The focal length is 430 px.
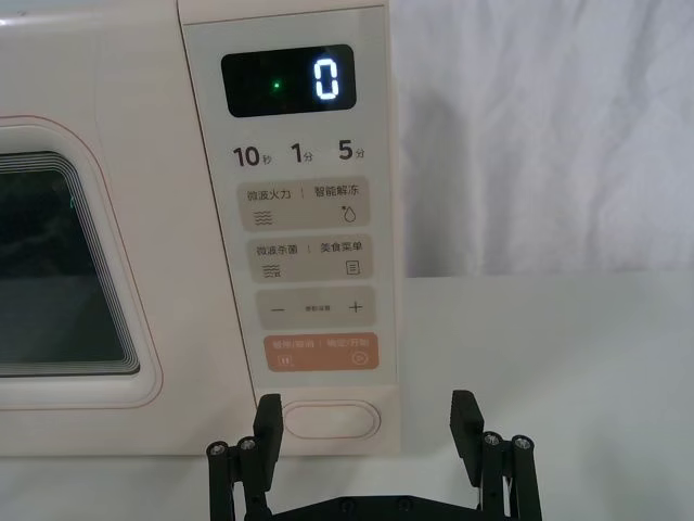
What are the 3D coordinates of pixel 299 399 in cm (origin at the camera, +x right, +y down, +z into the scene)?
(-2.5, 7.5, 23.6)

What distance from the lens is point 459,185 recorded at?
52.1 centimetres

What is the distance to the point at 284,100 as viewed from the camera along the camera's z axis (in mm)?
172

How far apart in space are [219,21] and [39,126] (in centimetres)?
9.3

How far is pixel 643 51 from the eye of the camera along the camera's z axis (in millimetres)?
455

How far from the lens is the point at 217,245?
20.1 centimetres

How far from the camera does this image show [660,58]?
1.495 feet

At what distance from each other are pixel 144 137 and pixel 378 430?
0.193 m

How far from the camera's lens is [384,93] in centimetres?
16.9

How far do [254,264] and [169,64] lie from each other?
0.298 ft

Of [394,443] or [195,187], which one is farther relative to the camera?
[394,443]

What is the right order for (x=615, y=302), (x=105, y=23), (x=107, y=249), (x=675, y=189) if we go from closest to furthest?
(x=105, y=23), (x=107, y=249), (x=615, y=302), (x=675, y=189)

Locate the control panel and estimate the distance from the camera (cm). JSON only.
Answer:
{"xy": [331, 420], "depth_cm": 24.1}

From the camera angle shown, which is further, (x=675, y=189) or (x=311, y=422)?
(x=675, y=189)

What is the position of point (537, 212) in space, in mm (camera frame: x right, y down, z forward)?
(237, -63, 526)

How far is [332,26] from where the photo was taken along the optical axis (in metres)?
0.160

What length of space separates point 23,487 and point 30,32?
0.260m

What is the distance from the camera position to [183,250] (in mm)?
203
